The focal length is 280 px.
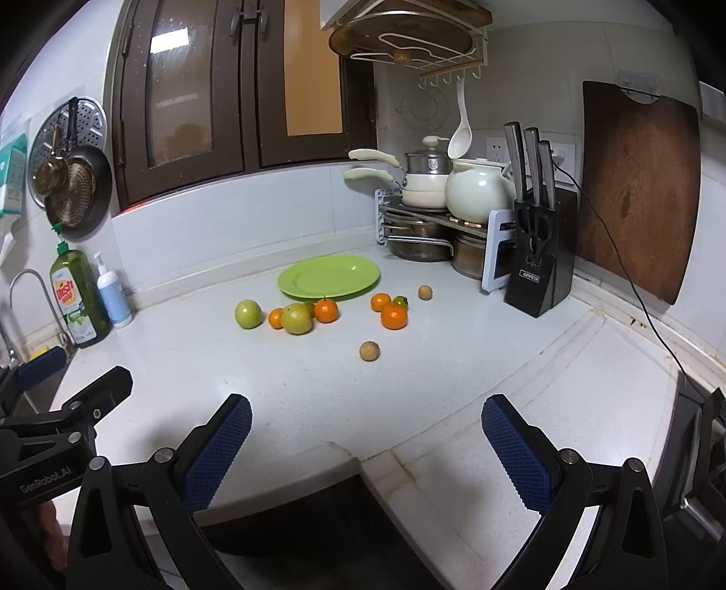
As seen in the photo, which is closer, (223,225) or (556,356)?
(556,356)

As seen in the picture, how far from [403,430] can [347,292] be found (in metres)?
0.312

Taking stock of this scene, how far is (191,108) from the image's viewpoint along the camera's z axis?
1.557ft

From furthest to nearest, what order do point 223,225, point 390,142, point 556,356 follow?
point 390,142, point 223,225, point 556,356

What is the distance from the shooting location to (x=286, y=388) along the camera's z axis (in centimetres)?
33.5

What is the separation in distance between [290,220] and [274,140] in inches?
9.36

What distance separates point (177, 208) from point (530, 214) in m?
0.740

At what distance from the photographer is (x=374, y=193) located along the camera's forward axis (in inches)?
30.32

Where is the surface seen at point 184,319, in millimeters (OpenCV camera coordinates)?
(-384, 18, 495)

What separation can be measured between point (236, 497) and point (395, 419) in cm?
18.9

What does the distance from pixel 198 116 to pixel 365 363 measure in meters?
0.742

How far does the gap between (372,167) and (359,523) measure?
809 millimetres

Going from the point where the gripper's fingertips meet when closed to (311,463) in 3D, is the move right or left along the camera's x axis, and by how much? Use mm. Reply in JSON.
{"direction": "left", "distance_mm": 57}

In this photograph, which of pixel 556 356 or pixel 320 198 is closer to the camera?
pixel 556 356

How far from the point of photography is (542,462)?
0.063 meters

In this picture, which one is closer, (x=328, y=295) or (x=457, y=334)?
(x=457, y=334)

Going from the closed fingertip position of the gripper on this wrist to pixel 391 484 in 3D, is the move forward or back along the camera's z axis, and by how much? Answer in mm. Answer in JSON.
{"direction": "forward", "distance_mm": 91}

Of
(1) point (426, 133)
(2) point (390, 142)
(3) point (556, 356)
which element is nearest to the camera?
(3) point (556, 356)

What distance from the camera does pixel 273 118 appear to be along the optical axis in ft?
1.933

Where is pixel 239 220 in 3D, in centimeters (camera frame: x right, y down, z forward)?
(-32.1, -22.8, 62.1)

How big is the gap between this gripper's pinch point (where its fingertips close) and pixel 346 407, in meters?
0.194

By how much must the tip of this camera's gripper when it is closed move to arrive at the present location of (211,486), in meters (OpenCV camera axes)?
(-0.053, 0.022, -0.061)

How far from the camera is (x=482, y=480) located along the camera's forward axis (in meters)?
0.212

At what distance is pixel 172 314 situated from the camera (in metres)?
0.516

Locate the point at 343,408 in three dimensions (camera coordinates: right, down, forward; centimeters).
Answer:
(-2.8, 11.1, 30.6)

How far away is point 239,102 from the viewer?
0.525 meters

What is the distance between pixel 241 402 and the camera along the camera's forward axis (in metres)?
0.098
